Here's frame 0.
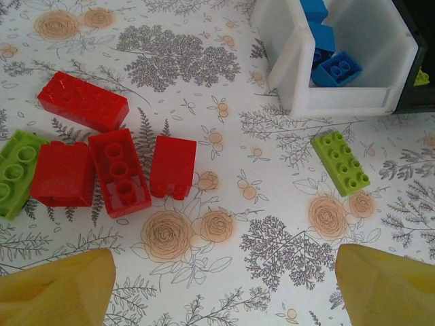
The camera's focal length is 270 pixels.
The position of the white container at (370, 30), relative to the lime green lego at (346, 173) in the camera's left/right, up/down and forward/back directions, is 1.6 inches to the right, 6.1 inches up and 1.2 inches forward.
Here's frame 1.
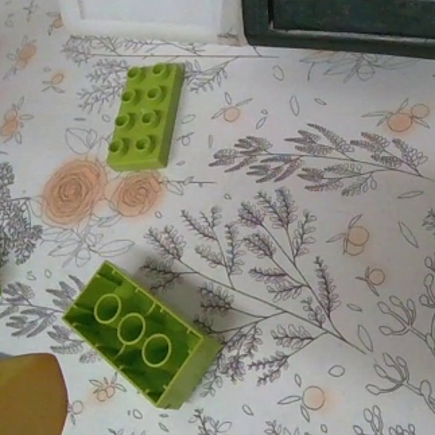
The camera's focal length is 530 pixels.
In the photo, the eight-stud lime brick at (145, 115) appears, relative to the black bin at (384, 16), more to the left.
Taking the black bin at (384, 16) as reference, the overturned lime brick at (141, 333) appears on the left side in the photo.
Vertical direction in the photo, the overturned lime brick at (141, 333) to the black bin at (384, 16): up.
